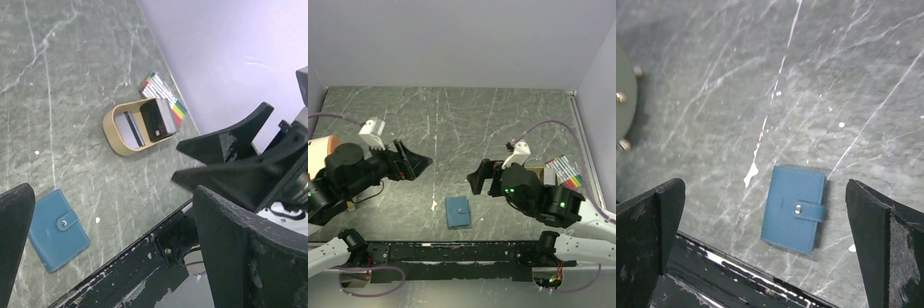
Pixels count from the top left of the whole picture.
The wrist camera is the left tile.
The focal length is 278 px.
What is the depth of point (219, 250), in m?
0.11
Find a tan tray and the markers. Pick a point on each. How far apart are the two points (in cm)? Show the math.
Tan tray: pixel (112, 131), depth ≈ 55.3 cm
Markers: pixel (159, 85), depth ≈ 73.5 cm
Gap across the image ≈ 18.1 cm
Depth gap = 73.5 - 55.3 = 18.2 cm
Total distance = √(gap across the image² + depth gap²) = √(18.1² + 18.2²) = 25.7 cm
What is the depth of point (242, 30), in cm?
69.3
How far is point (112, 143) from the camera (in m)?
0.56
